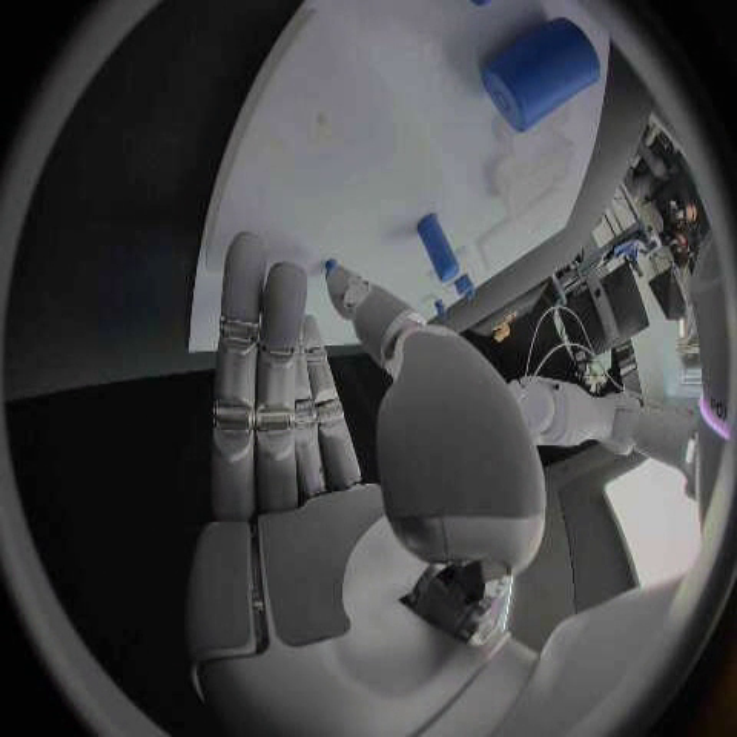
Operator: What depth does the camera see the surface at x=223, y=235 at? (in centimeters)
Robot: 8.0
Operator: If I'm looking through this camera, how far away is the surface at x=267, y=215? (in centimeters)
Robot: 8.7
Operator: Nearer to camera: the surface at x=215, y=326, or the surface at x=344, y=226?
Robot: surface at x=344, y=226
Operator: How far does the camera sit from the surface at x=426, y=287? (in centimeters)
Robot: 25.9
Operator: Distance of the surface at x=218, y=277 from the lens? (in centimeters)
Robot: 11.4
